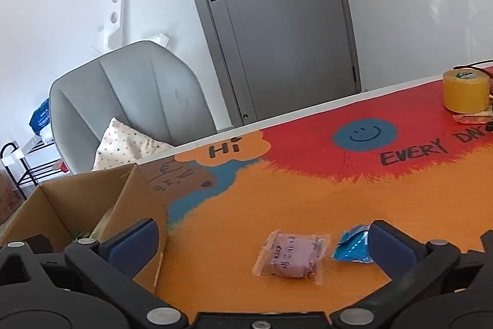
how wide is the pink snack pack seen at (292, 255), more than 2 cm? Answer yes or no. yes
